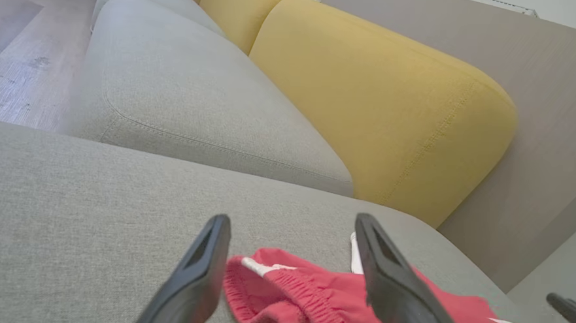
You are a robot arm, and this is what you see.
Input: What's the camera's distance to the grey-brown panel seen at (525, 55)?
A. 45.6 centimetres
B. 87.6 centimetres
Output: B
Input: Which has more distance from the camera: the spot at pixel (490, 90) or the spot at pixel (31, 263)?
A. the spot at pixel (490, 90)
B. the spot at pixel (31, 263)
Output: A
Input: Which one is closer up, the spot at pixel (27, 32) or the spot at pixel (465, 119)?
A. the spot at pixel (465, 119)
B. the spot at pixel (27, 32)
Output: A
Input: How far away does the spot at pixel (308, 154) sit from the point where this was shot?
A. 67.4 centimetres
B. 144.8 centimetres
Output: A
Input: Distance, the grey-brown panel seen at (525, 55) to the spot at pixel (27, 32)?
A. 380.7 centimetres
B. 263.3 centimetres
C. 182.0 centimetres
Output: C
Input: is the spot at pixel (416, 316) nearer to camera compared to the spot at pixel (58, 179)
A. Yes
B. No
Output: A
Input: Tell me the distance between the spot at pixel (58, 179) and the spot at pixel (416, 316).
A. 15.2 centimetres
B. 8.9 centimetres
C. 25.7 centimetres
Output: C
